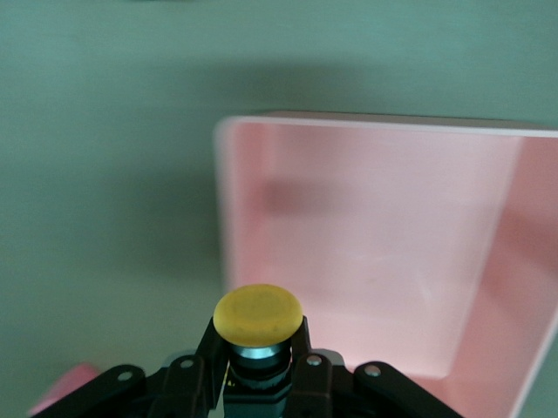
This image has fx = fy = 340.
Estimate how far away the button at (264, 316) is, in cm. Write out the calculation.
Physical span ~ 3.8 cm
Opposite edges: (214, 316), (302, 316)
Span in pixels = 302 - 214 = 88 px
Depth = focal length * physical span / span in pixels = 340 * 3.8 / 88 = 14.7 cm
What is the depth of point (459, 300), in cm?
36.0
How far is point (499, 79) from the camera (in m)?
0.269
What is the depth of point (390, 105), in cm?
29.1
